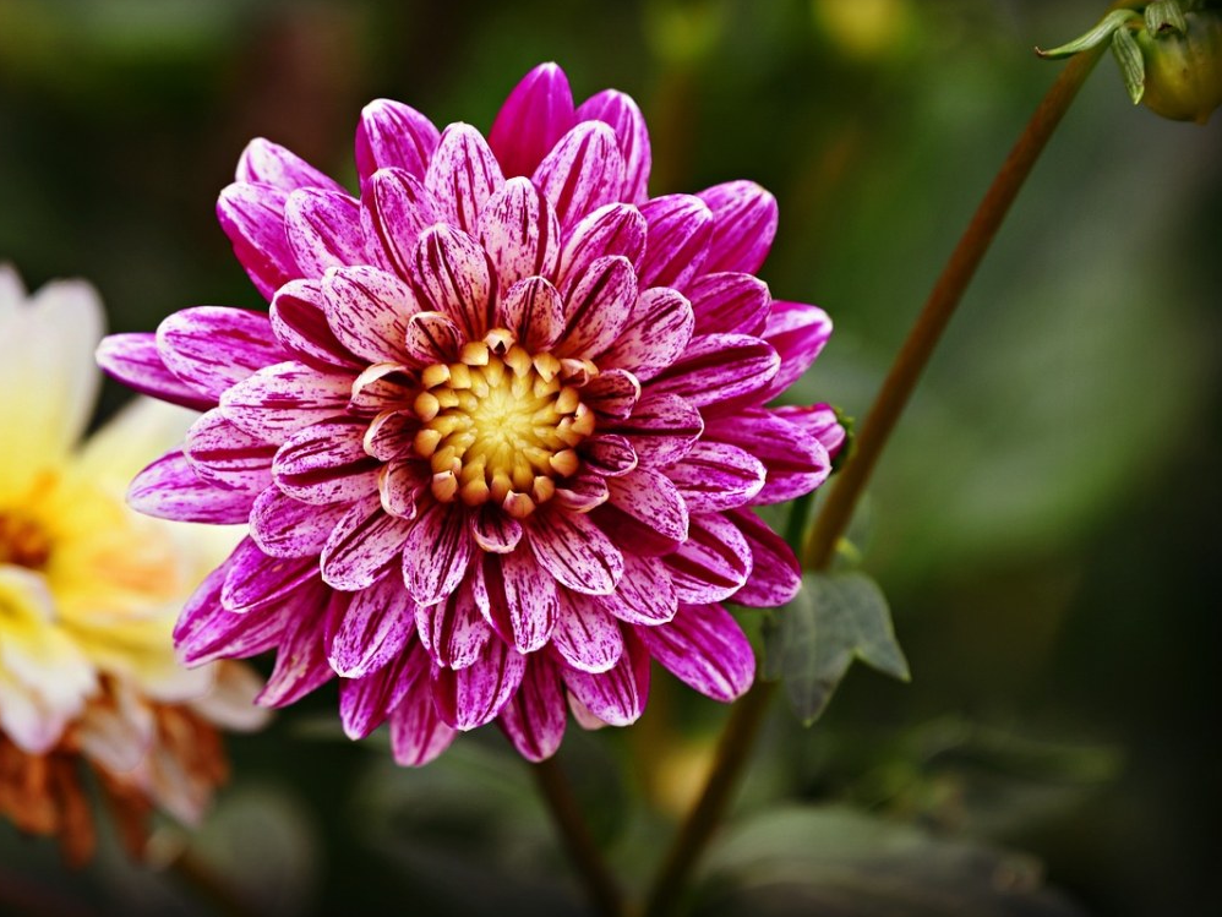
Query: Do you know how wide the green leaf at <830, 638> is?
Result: 1.9 cm.
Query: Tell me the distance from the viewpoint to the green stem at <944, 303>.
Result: 29.2 cm.
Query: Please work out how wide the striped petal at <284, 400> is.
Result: 1.0 cm.
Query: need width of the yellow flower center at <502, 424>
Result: 2.6 cm.
